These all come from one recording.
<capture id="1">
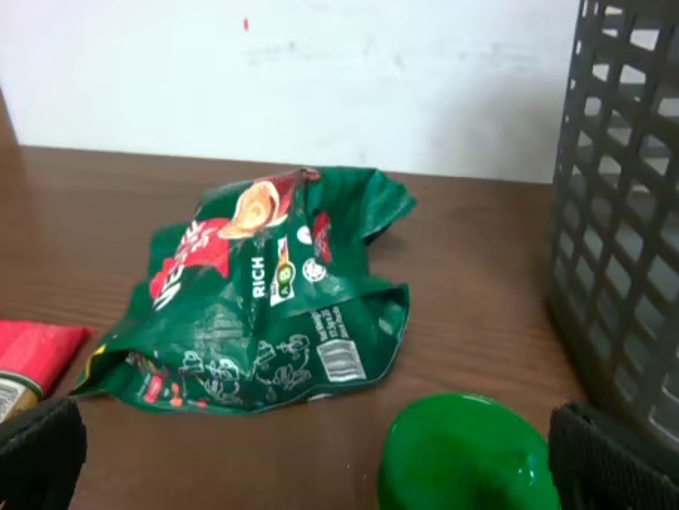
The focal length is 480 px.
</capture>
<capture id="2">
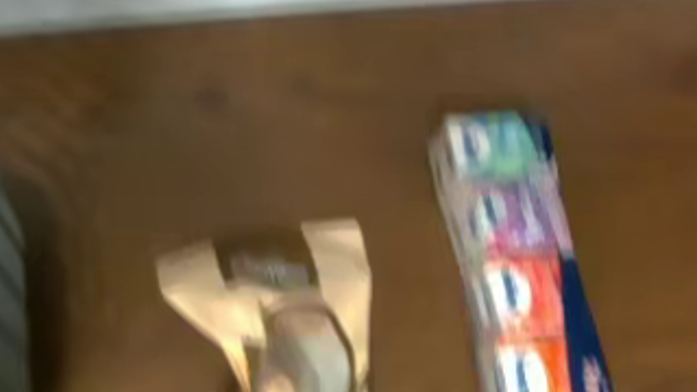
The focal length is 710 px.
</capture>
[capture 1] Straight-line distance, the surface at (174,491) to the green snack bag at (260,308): 4 inches.
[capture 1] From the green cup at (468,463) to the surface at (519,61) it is 19 inches.
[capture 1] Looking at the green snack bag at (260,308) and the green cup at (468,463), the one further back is the green snack bag.
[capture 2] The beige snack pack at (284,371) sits 18 inches from the camera.
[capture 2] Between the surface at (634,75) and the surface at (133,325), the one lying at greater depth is the surface at (634,75).
